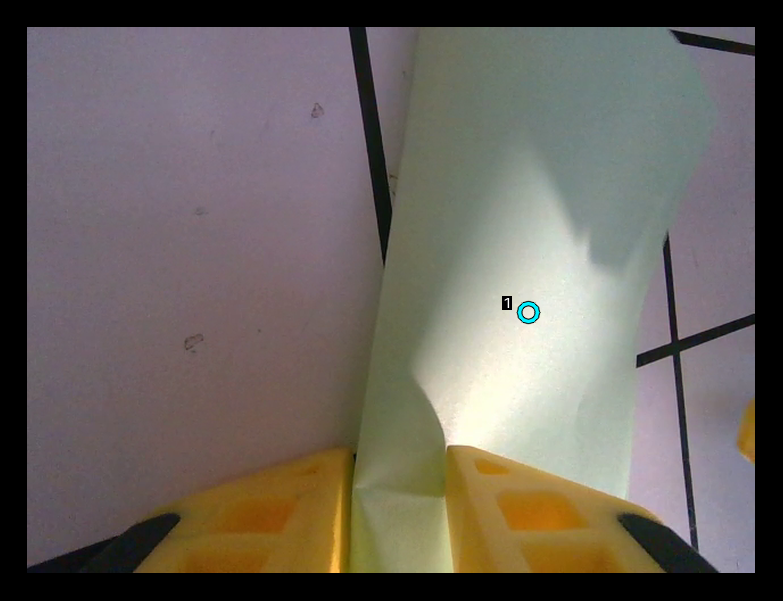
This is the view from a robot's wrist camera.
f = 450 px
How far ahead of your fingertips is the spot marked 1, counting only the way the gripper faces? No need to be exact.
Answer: Roughly 3 cm ahead of the tips.
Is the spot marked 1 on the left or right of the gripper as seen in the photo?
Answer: Hmm, right.
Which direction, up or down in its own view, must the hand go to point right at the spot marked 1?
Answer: The answer is up.
